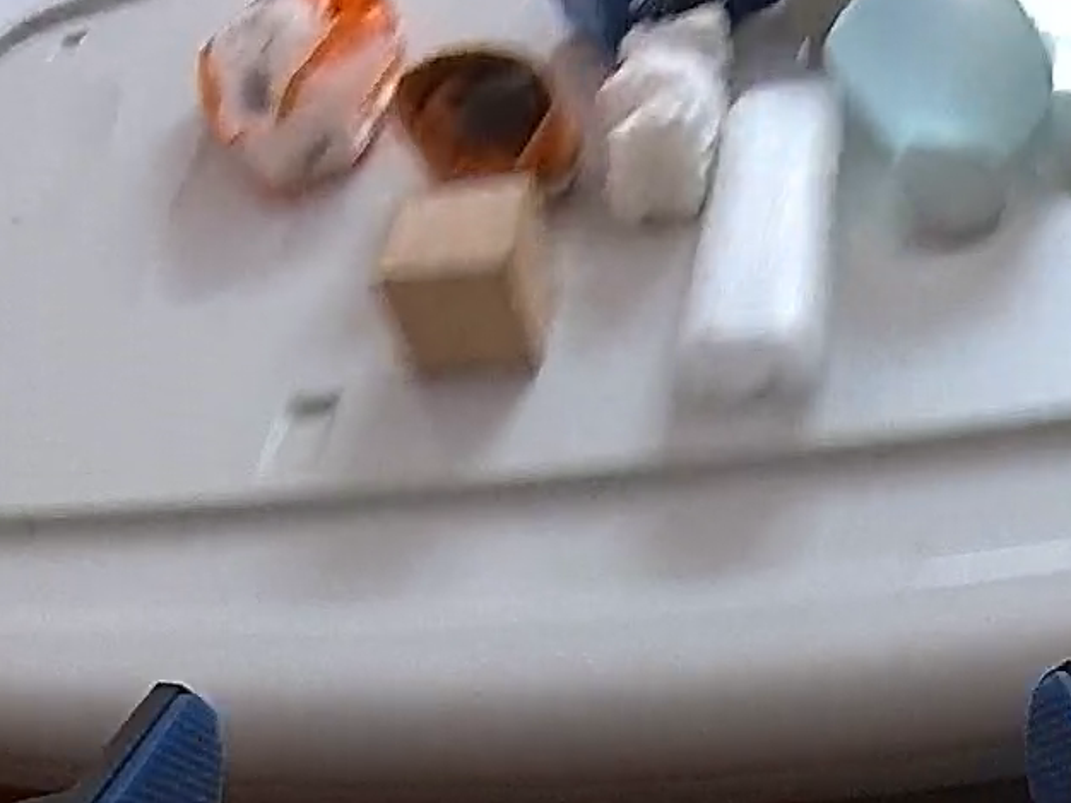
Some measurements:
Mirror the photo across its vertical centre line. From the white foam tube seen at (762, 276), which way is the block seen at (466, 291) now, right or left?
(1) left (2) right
2
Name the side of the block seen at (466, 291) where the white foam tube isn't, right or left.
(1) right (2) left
2
